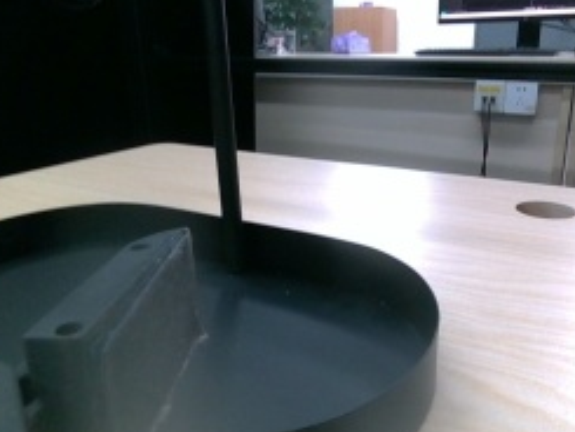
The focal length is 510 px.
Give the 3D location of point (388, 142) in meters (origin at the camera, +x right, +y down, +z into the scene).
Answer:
(0.320, -0.232, 1.579)

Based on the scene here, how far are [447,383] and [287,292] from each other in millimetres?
105

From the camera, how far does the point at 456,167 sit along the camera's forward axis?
1.481 m

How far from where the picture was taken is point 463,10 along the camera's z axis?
1674 millimetres

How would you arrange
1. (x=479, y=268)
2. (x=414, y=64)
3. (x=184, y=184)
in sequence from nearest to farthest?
(x=479, y=268) → (x=184, y=184) → (x=414, y=64)

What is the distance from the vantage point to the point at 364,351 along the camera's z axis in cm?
22.8

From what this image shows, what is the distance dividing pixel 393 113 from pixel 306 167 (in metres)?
1.031

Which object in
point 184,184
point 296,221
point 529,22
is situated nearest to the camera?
point 296,221

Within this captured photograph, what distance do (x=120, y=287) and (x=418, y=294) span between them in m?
0.174

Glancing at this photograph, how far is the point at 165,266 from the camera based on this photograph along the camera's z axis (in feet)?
0.305

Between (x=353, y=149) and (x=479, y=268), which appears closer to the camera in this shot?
(x=479, y=268)

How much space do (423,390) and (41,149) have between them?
45.42 inches

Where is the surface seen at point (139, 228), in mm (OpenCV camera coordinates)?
(-99, 9, 363)

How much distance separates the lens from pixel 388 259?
25.2 cm

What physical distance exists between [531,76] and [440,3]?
0.590 meters

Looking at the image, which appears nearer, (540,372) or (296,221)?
(540,372)

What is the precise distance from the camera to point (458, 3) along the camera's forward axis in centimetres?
167.7

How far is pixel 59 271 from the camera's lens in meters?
0.340

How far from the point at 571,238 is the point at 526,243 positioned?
0.120ft

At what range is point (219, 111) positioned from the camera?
11.45 inches

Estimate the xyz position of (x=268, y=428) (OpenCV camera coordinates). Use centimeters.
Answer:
(-0.6, 7.8, 18.8)

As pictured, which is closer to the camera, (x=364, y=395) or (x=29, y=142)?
(x=364, y=395)

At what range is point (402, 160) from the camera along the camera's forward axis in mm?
1573
